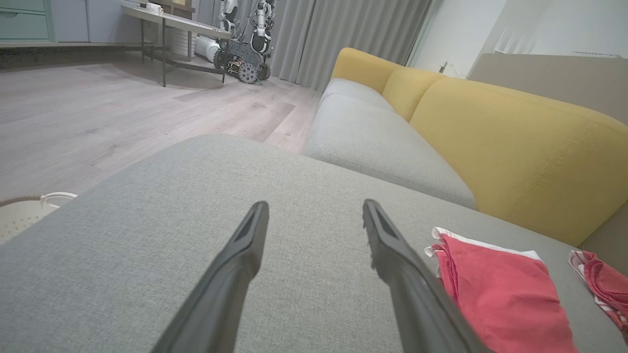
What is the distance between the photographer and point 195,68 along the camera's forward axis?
213.3 cm

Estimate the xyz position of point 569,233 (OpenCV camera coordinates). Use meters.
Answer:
(0.759, 0.137, 0.676)

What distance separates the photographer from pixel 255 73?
2.63 m

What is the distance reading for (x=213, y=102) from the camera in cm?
175.5

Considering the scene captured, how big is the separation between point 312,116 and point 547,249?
79.16 inches

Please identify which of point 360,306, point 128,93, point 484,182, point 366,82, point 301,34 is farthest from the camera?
point 301,34

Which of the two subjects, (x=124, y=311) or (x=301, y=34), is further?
(x=301, y=34)

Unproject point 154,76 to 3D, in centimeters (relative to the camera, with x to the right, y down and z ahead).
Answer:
(-127.1, -89.3, 187.9)

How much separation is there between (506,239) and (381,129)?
24.95 inches

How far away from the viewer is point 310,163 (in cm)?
50.4

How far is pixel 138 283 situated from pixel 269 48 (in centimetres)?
303.6

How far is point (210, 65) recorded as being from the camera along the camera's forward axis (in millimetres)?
2810

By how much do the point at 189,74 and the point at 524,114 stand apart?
97.87 inches

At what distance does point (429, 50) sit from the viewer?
2.53m

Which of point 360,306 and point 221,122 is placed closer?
point 360,306

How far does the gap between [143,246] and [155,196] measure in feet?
0.28

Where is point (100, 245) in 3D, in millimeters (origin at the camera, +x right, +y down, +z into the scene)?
(-207, 57, 225)

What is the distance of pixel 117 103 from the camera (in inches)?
51.53

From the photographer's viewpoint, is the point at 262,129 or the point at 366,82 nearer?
the point at 262,129

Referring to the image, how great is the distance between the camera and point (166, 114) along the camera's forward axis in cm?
136.5

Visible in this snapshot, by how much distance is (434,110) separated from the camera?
1.32 meters

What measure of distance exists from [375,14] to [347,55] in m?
1.01

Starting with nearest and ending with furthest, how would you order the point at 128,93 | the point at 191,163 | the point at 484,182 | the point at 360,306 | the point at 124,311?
the point at 124,311, the point at 360,306, the point at 191,163, the point at 484,182, the point at 128,93
